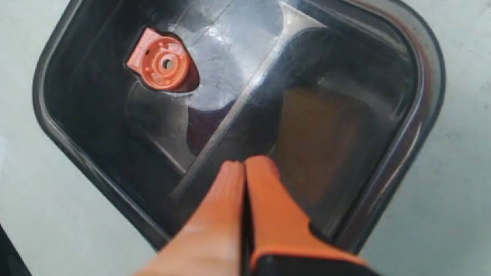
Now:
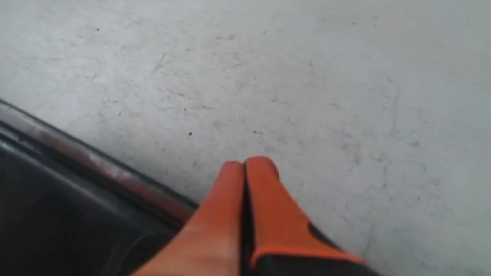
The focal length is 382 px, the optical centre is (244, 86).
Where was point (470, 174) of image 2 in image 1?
out of view
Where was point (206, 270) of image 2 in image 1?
on the gripper
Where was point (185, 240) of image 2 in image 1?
on the gripper
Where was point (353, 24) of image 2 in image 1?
out of view
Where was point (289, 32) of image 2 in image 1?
out of view
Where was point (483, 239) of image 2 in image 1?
out of view
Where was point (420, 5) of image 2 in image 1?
out of view
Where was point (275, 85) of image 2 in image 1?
out of view
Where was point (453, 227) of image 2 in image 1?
out of view
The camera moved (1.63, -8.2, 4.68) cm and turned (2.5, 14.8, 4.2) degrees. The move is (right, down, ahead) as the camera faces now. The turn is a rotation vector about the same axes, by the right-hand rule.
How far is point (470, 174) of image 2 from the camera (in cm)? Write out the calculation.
In image 1: out of view, so can't triangulate
Depth by eye ≈ 18.5 cm
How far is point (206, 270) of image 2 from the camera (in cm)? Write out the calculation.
In image 1: it moves with the camera, so can't triangulate
Depth by eye ≈ 6.4 cm
